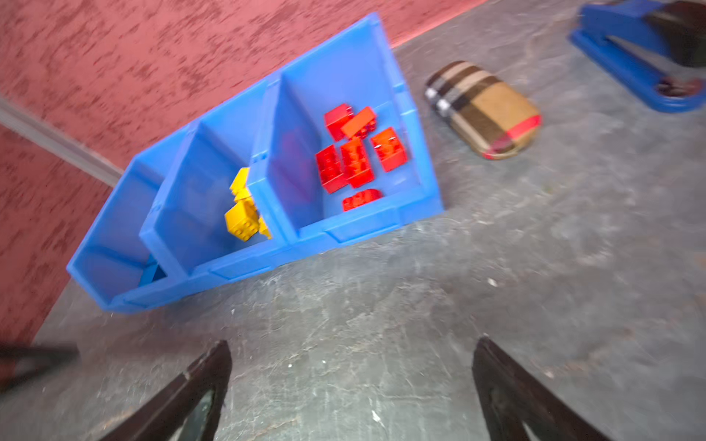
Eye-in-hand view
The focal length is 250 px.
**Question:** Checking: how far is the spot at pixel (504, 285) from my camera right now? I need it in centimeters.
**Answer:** 20.5 cm

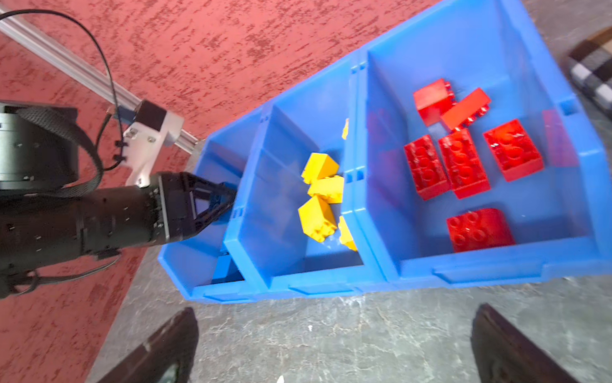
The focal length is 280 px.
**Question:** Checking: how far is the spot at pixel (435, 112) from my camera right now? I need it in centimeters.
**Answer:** 32.0 cm

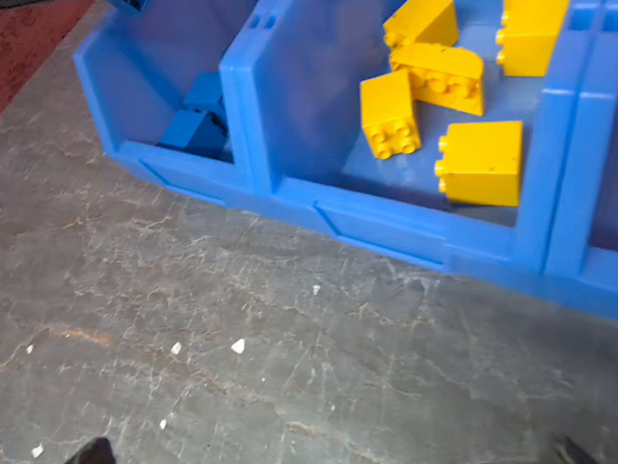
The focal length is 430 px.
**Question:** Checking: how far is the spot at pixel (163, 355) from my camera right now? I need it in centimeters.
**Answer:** 29.6 cm

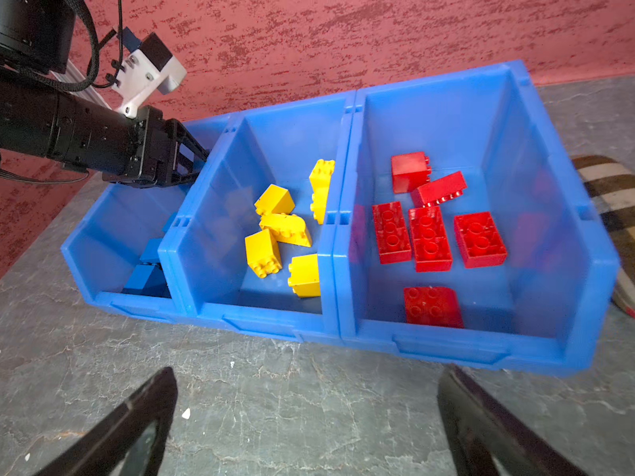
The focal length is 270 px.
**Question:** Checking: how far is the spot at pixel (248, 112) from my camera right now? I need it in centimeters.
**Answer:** 33.9 cm

